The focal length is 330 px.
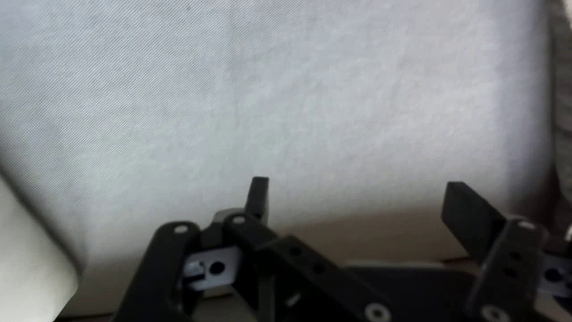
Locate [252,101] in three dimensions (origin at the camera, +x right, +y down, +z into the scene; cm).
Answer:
(-3.2, -5.4, 29.2)

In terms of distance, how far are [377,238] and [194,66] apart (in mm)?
299

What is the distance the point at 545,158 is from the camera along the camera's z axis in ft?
1.299

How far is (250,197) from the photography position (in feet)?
0.442

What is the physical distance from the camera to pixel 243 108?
29.4 centimetres

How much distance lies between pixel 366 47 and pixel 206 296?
1.119 feet

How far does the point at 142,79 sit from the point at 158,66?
1.8 cm

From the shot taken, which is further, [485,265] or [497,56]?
[497,56]

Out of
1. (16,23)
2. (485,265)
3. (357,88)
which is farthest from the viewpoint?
(357,88)

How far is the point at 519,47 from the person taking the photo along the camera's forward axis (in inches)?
12.14

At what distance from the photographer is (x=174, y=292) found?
8.2cm

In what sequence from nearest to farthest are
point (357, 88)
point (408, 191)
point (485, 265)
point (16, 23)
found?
1. point (485, 265)
2. point (16, 23)
3. point (357, 88)
4. point (408, 191)

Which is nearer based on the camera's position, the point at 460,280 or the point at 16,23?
the point at 460,280

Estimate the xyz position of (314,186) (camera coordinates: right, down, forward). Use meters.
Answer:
(0.028, 0.026, 0.355)

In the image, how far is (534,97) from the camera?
34.4cm

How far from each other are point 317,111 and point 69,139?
0.717 feet

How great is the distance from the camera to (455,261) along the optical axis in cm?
47.2

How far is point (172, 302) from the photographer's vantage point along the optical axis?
7.9 cm

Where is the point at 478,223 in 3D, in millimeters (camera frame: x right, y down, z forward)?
(76, 24, 131)

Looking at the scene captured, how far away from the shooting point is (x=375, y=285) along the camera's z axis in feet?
0.283

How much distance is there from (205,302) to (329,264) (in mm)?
368

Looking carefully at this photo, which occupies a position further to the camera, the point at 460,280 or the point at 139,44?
the point at 139,44

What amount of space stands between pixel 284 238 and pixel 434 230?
1.276ft
